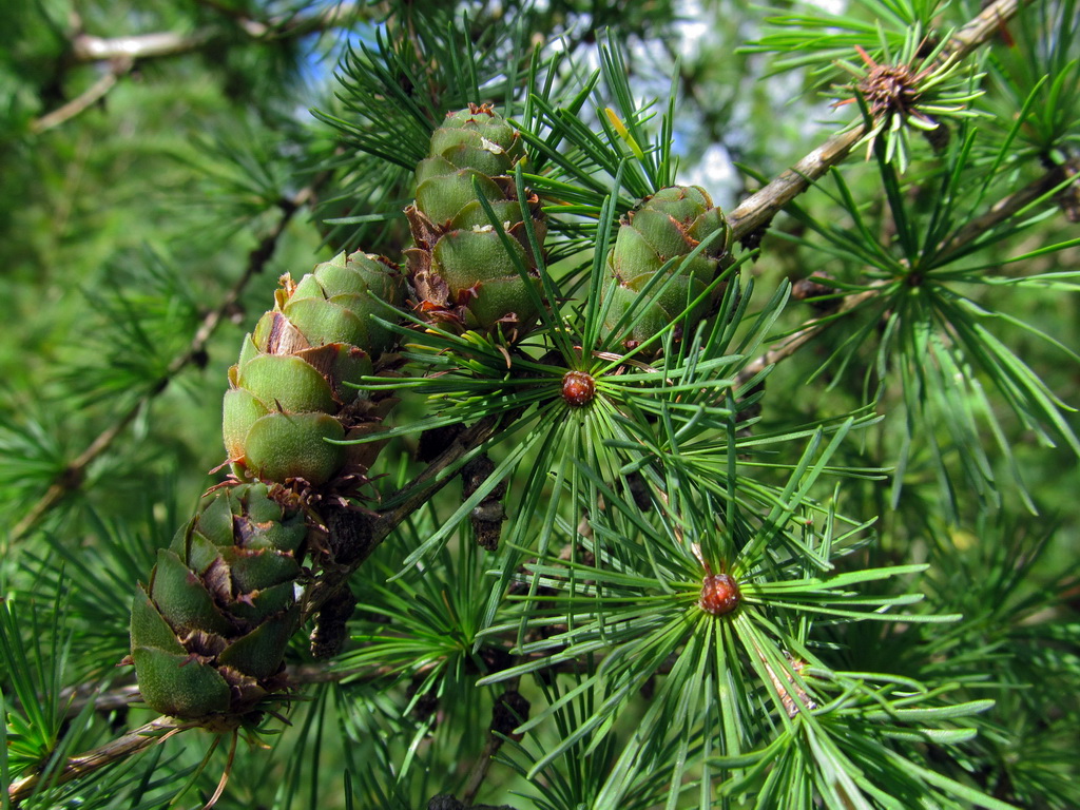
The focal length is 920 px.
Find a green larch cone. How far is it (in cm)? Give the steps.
Location: (222, 608)
Edge pixels: (176, 715), (271, 486)
Apparent span = √((271 − 176)² + (715 − 486)²) = 248 px
Real span ≈ 2.7 cm
Depth = focal length × real span ÷ apparent span = 920 × 2.7 ÷ 248 = 10.0 cm
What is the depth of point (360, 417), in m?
0.108
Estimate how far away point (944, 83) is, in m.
0.131
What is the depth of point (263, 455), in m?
0.103
